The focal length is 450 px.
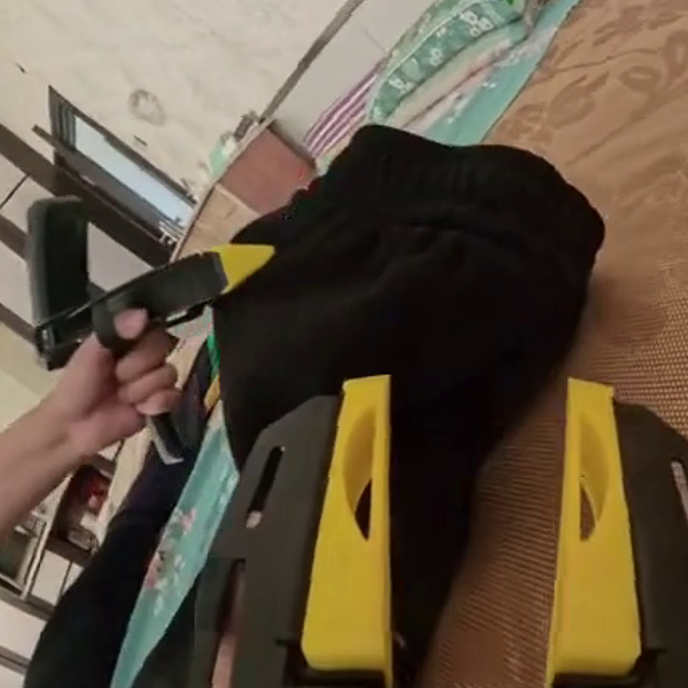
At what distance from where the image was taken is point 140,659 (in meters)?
0.434

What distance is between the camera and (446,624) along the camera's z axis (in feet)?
0.506

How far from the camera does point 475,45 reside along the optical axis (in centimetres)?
71.2

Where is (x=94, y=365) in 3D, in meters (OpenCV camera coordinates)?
(-0.172, 0.011, 0.292)

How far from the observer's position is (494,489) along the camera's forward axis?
17.6 cm

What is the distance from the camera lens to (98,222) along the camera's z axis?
282.2 centimetres

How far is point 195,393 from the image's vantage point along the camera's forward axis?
75.0 centimetres

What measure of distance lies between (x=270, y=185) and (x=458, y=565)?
1548 millimetres

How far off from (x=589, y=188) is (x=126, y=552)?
0.654 m

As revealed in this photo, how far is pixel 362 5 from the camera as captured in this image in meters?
1.041

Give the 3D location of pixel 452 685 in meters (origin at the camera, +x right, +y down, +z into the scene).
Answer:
(0.034, 0.127, 0.135)

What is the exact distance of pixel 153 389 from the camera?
0.309m

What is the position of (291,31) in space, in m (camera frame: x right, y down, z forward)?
(-0.203, -0.937, 1.211)

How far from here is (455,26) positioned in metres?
0.700
